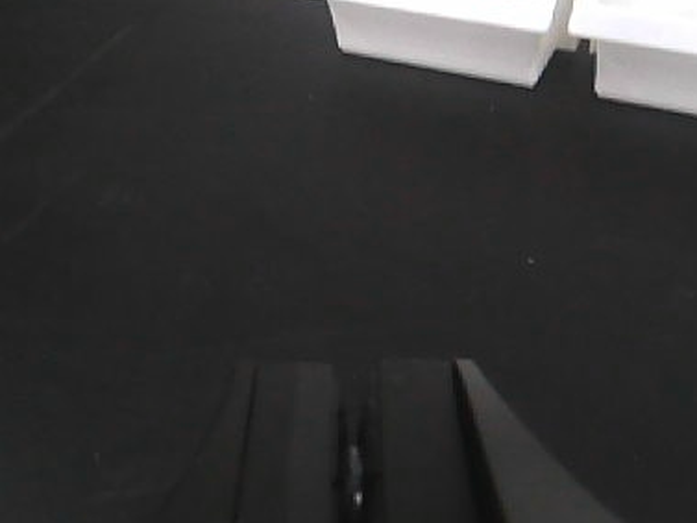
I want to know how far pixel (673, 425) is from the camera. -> 14.1 inches
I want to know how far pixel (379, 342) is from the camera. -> 15.7 inches
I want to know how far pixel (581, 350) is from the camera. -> 15.2 inches
